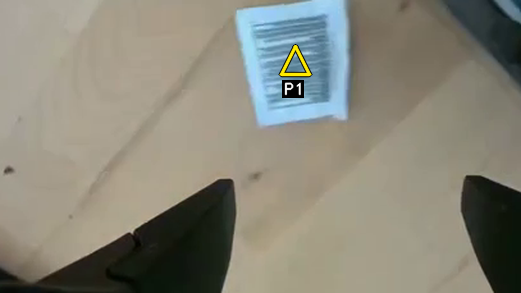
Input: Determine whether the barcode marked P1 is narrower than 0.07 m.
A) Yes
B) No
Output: A
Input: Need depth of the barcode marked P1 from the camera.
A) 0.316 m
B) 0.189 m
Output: B
